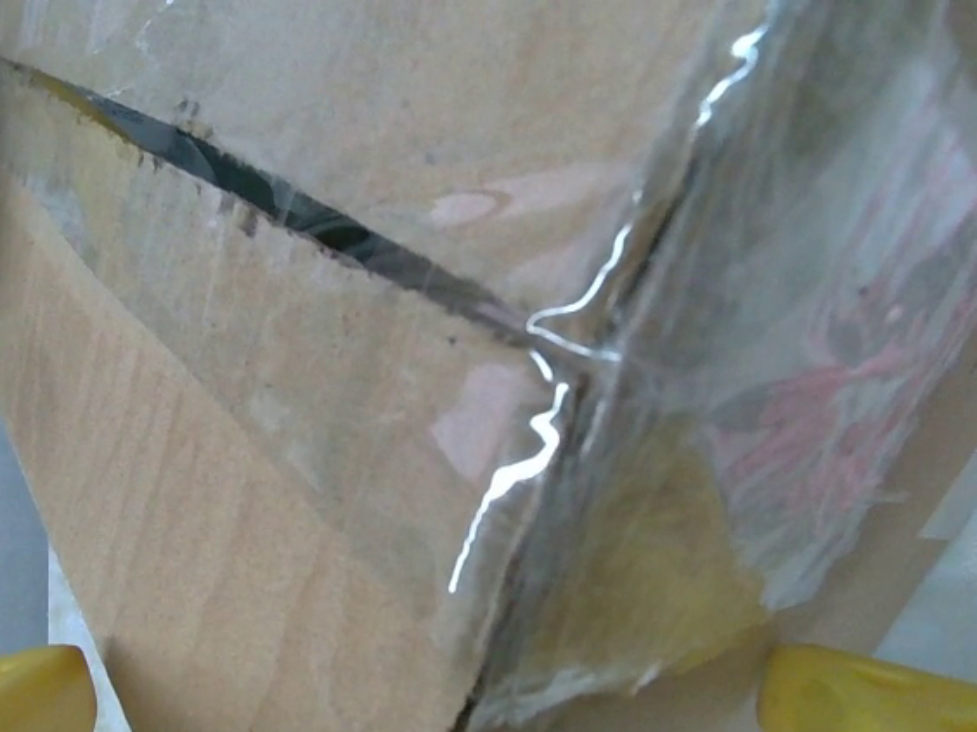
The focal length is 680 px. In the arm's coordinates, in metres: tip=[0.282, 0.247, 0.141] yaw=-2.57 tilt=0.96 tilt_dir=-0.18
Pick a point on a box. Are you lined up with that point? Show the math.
Box: at (269, 521)
Spot straight below the gripper: (427, 679)
Gap right in the image ≈ 0.005 m (measured in the arm's xy plane; from this camera angle, the point appears left of the landing spot)
Gap up in the image ≈ 0.022 m
Image right, in the arm's axes = (cos(yaw), sin(yaw)) = (cos(-2.57), sin(-2.57)) = (-0.841, -0.541)
Image up, in the arm's axes = (-sin(yaw), cos(yaw)) = (0.541, -0.841)
Move = gap right × image right + gap up × image up = 0.005 × (-0.841, -0.541) + 0.022 × (0.541, -0.841) = (0.008, -0.021) m
Target = tip + move = (0.282, 0.247) + (0.008, -0.021) = (0.290, 0.226) m
Distance to move = √(0.008² + (-0.021)²) = 0.022 m
Lined up (within 0.02 m)? 0.022 ≥ 0.02, so no
